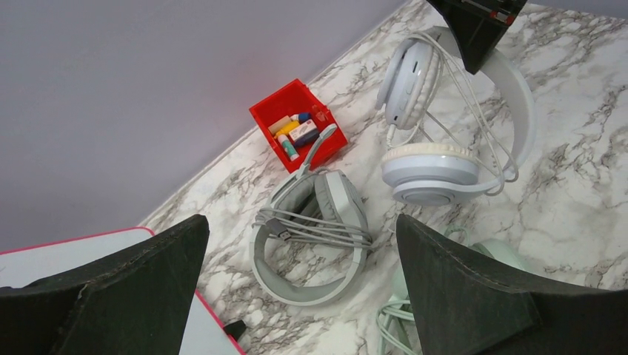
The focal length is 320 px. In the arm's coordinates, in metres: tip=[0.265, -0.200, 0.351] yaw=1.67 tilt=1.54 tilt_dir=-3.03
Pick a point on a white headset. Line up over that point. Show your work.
White headset: pixel (430, 170)
Spot straight below the gripper: (389, 343)
Gap right in the picture ≈ 0.075 m
Gap up in the picture ≈ 0.107 m
Picture right, in the arm's axes = (cos(yaw), sin(yaw)) = (cos(1.67), sin(1.67)) = (-0.099, 0.995)
Picture up, in the arm's axes = (-sin(yaw), cos(yaw)) = (-0.995, -0.099)
Move = gap right × picture right + gap up × picture up = 0.075 × (-0.099, 0.995) + 0.107 × (-0.995, -0.099) = (-0.114, 0.064) m
Target = tip + move = (0.265, -0.200) + (-0.114, 0.064) = (0.151, -0.136) m
Length of the move = √((-0.114)² + 0.064²) = 0.131 m
Lined up before moving (within 0.02 m)? 0.131 ≥ 0.02, so no
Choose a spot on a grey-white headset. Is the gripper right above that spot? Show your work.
Grey-white headset: pixel (312, 211)
Spot straight below the gripper: (389, 343)
Gap right in the picture ≈ -0.086 m
Gap up in the picture ≈ 0.185 m
Picture right, in the arm's axes = (cos(yaw), sin(yaw)) = (cos(1.67), sin(1.67)) = (-0.099, 0.995)
Picture up, in the arm's axes = (-sin(yaw), cos(yaw)) = (-0.995, -0.099)
Move = gap right × picture right + gap up × picture up = -0.086 × (-0.099, 0.995) + 0.185 × (-0.995, -0.099) = (-0.176, -0.104) m
Target = tip + move = (0.265, -0.200) + (-0.176, -0.104) = (0.089, -0.304) m
Length of the move = √((-0.176)² + (-0.104)²) = 0.204 m
Lined up (within 0.02 m)? 0.204 ≥ 0.02, so no
